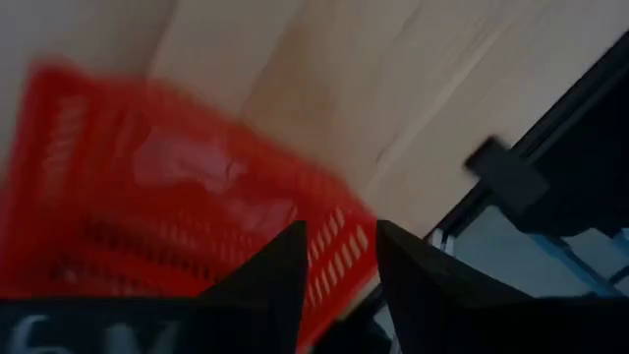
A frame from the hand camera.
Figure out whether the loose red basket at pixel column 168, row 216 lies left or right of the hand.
Left.
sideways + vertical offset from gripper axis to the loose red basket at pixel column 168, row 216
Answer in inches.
4.1 in left / 1.4 in down.
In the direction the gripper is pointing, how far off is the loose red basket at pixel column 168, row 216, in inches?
3.4 in.
